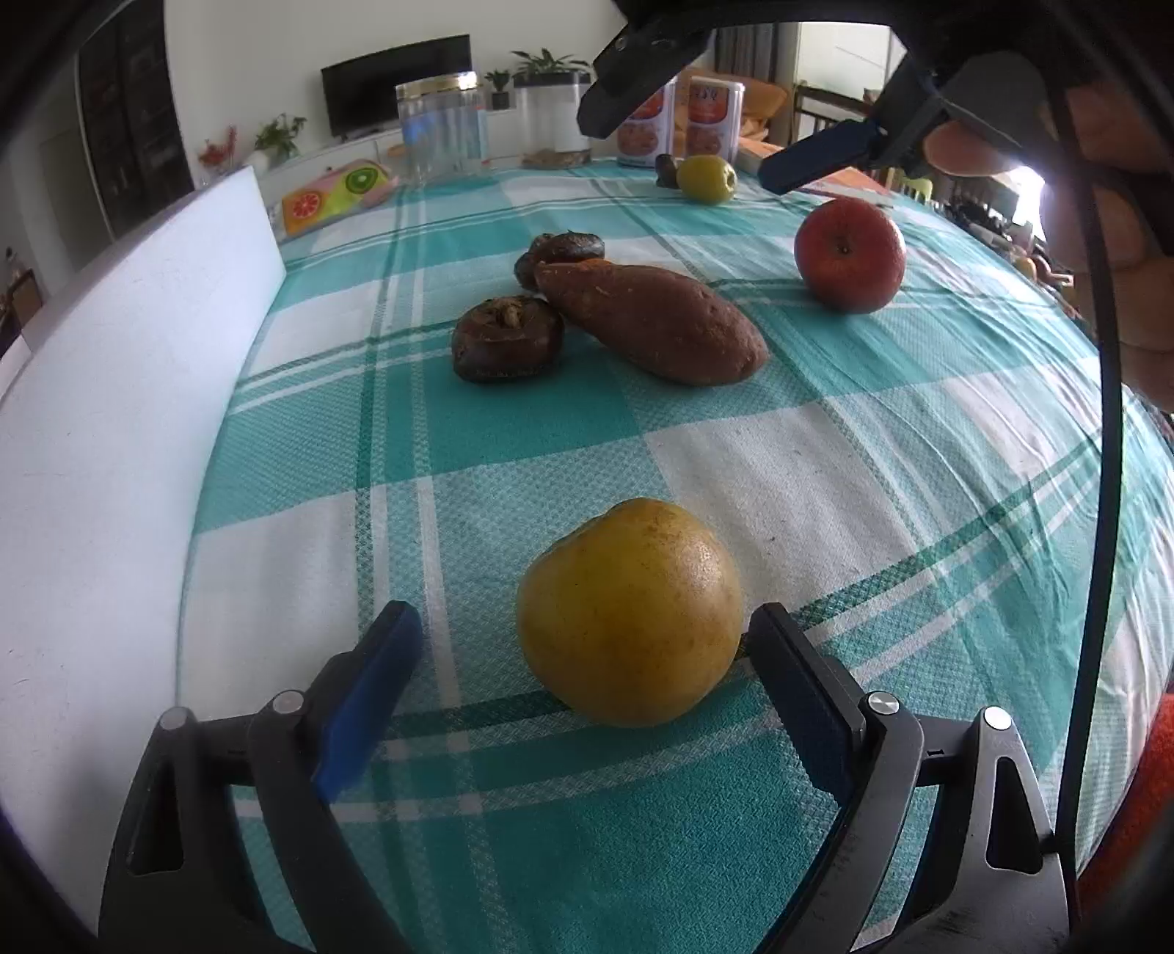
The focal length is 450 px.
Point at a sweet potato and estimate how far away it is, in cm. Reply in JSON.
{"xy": [662, 319], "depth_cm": 15.3}
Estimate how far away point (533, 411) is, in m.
0.164
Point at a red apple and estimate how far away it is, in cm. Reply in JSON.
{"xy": [850, 249], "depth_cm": 18.2}
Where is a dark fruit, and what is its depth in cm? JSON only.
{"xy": [503, 339], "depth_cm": 15.6}
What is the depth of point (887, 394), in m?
0.173
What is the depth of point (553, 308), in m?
0.171
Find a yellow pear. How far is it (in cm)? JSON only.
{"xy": [629, 610], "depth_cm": 7.7}
